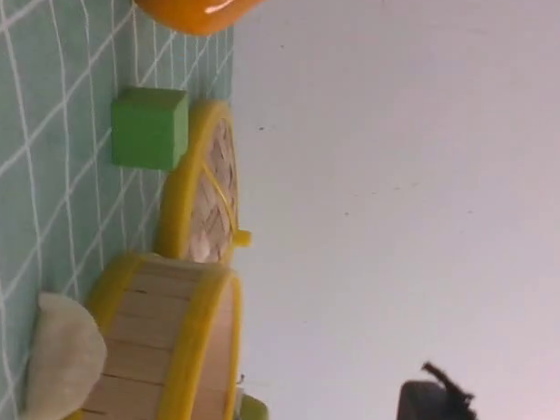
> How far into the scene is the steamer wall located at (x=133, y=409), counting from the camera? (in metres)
0.402 metres
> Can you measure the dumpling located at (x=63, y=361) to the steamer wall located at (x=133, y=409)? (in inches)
2.1 inches
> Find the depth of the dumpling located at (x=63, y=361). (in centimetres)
36.6 centimetres
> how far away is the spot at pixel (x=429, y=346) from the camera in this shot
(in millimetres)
930 millimetres
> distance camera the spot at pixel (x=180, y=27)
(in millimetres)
433 millimetres
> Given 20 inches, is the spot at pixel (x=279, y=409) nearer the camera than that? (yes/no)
no
